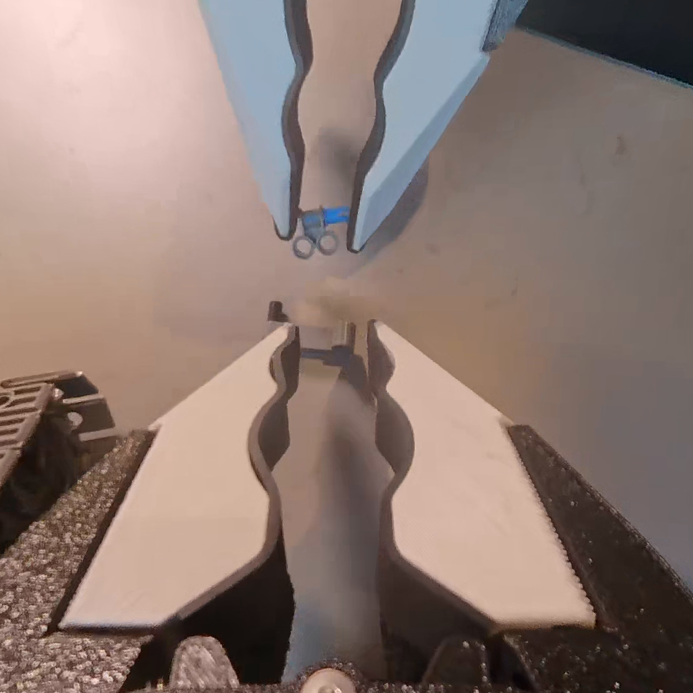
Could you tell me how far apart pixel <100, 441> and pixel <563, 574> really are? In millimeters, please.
144 millimeters
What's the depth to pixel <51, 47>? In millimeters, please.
201 millimeters
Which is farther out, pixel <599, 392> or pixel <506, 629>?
pixel <599, 392>
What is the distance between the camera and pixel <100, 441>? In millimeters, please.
160 millimeters
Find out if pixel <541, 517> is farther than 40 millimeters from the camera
yes
